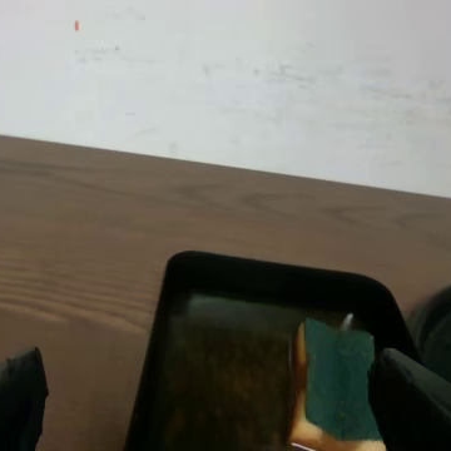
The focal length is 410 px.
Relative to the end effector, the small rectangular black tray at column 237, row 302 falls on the right.
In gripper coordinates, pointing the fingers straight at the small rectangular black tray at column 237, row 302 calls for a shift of 0.025 m right and 0.143 m down.
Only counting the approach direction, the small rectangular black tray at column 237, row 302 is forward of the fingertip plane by 0.218 m.
